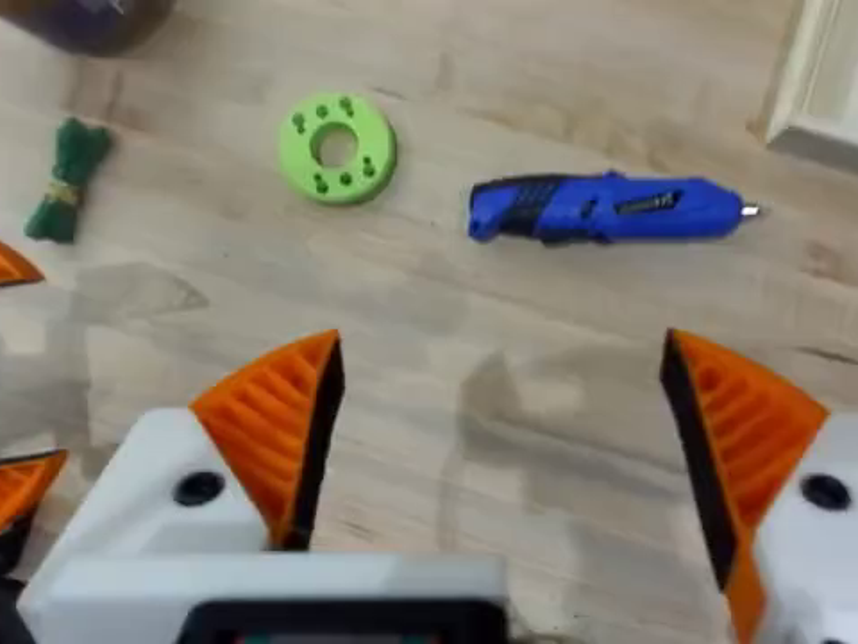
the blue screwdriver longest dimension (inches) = 7.9
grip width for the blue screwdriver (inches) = 2.0
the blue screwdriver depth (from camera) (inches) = 18.8
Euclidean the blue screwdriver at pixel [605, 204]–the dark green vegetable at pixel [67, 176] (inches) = 16.3
